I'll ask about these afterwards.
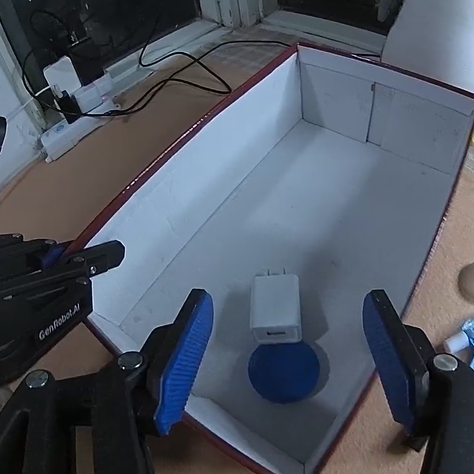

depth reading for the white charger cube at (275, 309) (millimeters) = 226
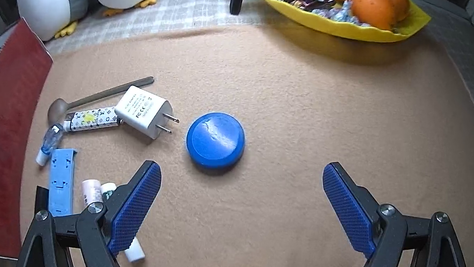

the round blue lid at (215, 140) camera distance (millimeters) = 179
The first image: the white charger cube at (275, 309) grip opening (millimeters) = 35
